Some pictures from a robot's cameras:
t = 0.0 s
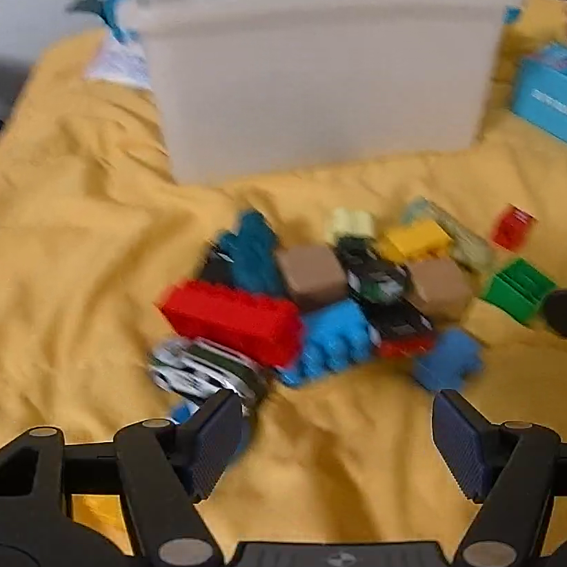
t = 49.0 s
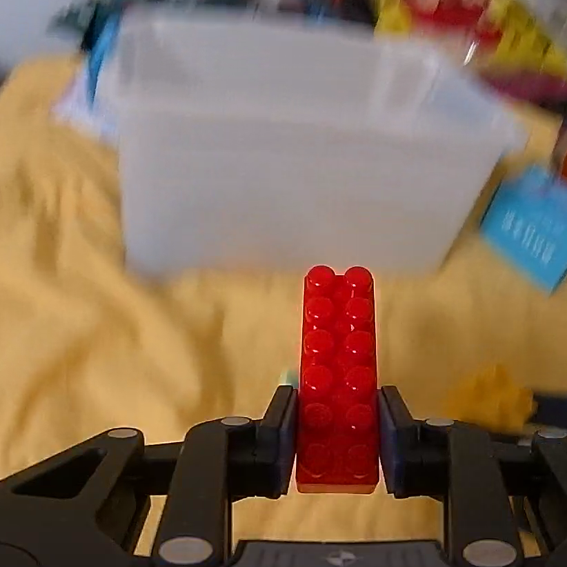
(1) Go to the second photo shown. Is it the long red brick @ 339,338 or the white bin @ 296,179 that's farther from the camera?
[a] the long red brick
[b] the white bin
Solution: [b]
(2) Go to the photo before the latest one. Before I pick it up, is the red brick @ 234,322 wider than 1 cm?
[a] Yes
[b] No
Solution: [a]
